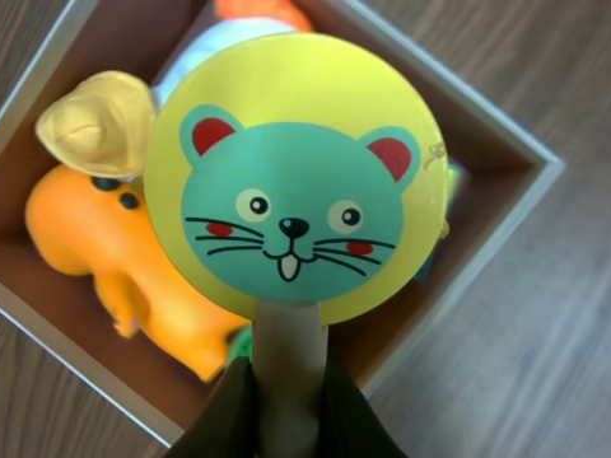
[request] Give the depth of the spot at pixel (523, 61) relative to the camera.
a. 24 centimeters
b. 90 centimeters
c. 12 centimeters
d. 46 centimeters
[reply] a
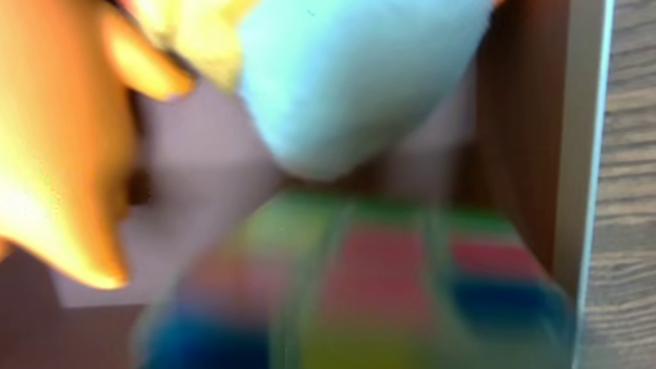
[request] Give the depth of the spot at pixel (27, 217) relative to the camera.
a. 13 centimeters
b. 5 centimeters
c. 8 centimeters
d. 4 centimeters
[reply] a
